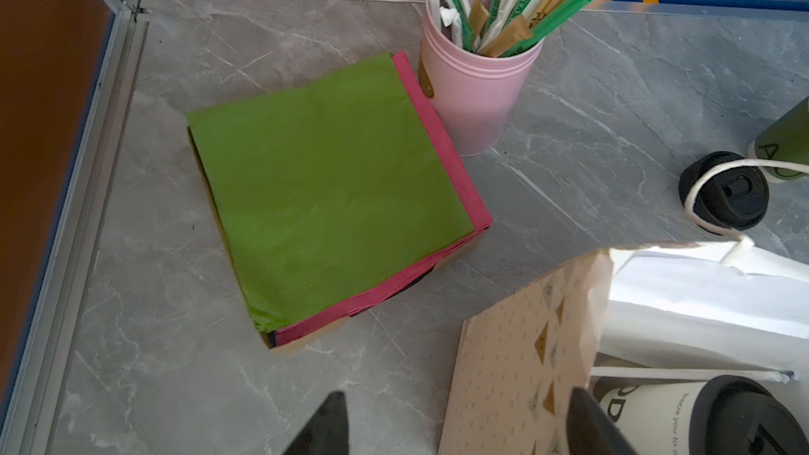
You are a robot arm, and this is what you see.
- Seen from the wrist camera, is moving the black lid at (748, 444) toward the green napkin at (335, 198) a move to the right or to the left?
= left
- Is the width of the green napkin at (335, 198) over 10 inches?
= no
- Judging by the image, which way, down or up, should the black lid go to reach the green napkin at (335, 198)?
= up
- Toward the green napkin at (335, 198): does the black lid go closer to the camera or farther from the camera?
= farther
